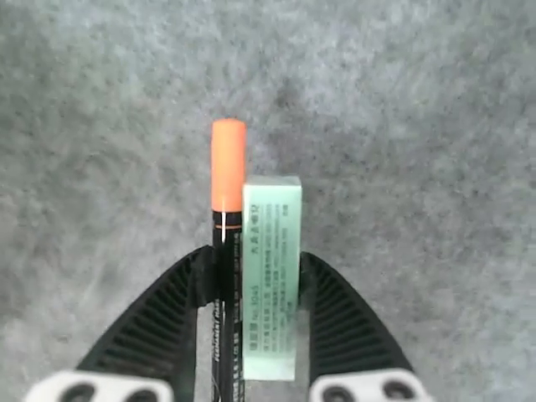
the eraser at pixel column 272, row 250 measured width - 1.7 cm.
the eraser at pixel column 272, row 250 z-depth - 11.4 cm.
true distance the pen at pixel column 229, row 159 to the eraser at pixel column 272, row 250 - 3.1 cm.
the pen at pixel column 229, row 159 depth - 11.3 cm.
